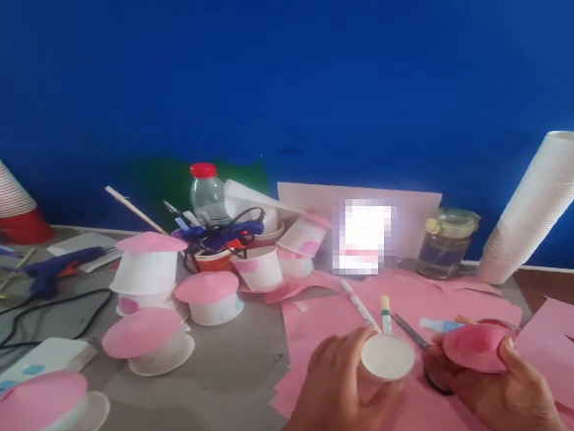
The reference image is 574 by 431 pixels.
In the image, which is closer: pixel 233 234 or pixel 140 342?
pixel 140 342

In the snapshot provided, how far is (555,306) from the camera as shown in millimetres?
402

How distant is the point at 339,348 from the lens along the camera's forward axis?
0.951 feet

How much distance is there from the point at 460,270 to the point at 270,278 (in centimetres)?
32.6

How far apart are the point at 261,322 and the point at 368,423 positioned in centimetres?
23.3

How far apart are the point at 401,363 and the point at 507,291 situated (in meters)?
0.31

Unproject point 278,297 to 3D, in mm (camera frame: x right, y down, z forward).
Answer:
(-10, 164, 479)

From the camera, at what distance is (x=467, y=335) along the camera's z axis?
0.28 metres

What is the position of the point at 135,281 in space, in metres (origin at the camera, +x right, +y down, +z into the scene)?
(-0.171, 0.104, 0.414)

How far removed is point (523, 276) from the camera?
479 millimetres

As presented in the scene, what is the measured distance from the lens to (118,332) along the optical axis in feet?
1.26

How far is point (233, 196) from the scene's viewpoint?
48.3cm

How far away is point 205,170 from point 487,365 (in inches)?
18.57

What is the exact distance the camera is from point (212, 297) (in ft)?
1.42

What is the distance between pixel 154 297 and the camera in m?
0.42

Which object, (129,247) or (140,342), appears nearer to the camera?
(140,342)

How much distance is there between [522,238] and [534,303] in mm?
158

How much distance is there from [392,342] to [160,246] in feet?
0.99

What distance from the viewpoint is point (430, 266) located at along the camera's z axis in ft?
1.58

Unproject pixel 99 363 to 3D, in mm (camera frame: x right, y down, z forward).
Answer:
(-217, 236, 425)

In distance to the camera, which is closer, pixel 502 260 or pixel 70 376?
pixel 70 376
